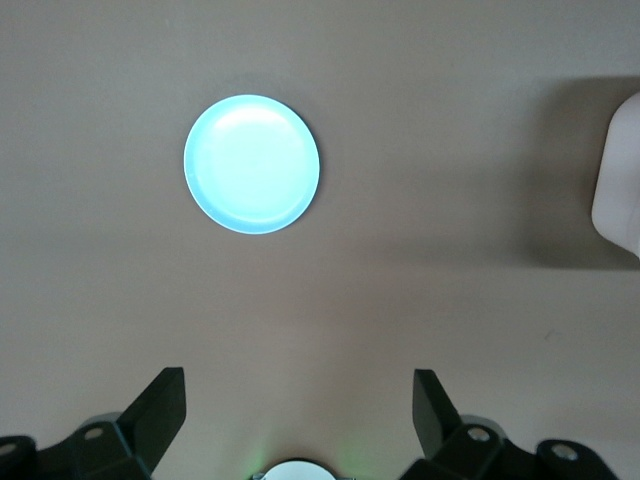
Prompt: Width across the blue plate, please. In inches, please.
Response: approximately 7.2 in

